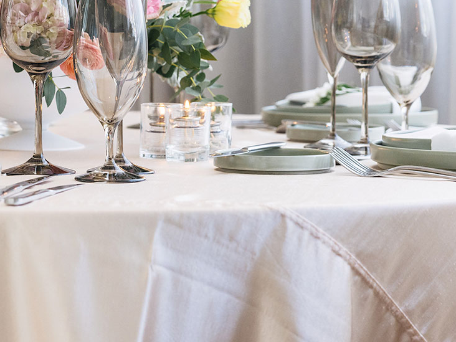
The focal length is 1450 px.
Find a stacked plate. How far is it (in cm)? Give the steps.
Position in the image: (342, 114)
Opposite edges: (260, 113), (438, 116)
Span in the image = sqrt((438 - 260)^2 + (116 - 113)^2) = 178 px
Actual span: about 24.7 cm
Distance from the camera = focal length * actual span / span in the image = 1450 * 24.7 / 178 = 201.2 cm
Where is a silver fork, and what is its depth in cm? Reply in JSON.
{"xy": [410, 169], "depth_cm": 151.1}
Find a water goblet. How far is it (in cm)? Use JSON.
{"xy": [37, 38], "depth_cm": 150.5}
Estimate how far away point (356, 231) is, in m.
1.338
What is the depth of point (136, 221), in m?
1.302
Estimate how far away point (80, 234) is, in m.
1.292
